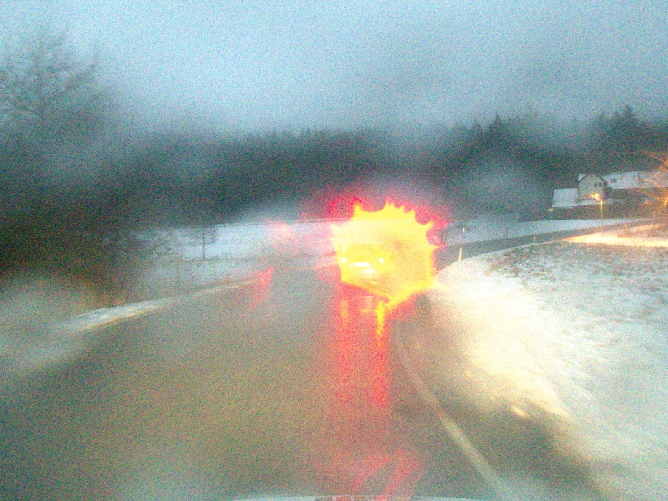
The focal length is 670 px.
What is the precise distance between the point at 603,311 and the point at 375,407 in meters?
9.15

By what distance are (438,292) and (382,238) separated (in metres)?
2.52

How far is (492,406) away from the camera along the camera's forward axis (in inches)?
263

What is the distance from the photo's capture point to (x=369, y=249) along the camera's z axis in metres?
22.7

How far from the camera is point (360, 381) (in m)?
7.92

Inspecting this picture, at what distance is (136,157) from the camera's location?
821 inches

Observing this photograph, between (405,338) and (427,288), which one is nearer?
(405,338)

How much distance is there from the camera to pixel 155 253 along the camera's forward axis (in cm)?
2448

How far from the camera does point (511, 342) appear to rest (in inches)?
446

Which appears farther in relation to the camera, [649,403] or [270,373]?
[270,373]

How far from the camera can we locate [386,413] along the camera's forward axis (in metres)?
6.41

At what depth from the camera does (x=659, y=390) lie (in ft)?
25.6

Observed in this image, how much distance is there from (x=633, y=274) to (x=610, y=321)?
44.5 ft

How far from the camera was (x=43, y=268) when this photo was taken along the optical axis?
52.4ft

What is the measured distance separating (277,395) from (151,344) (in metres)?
4.12

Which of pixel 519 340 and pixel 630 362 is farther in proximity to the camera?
pixel 519 340

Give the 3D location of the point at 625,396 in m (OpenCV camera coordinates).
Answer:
(3.23, 1.54, 7.48)

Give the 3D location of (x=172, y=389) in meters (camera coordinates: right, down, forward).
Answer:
(-1.72, 1.41, 7.19)

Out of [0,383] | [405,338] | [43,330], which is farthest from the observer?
[43,330]

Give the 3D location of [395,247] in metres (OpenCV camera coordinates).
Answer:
(2.07, -0.08, 22.50)

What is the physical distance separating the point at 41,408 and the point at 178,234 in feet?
61.3

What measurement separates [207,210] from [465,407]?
18680mm

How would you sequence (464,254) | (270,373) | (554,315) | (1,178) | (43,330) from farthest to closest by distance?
(464,254) > (1,178) > (554,315) > (43,330) > (270,373)
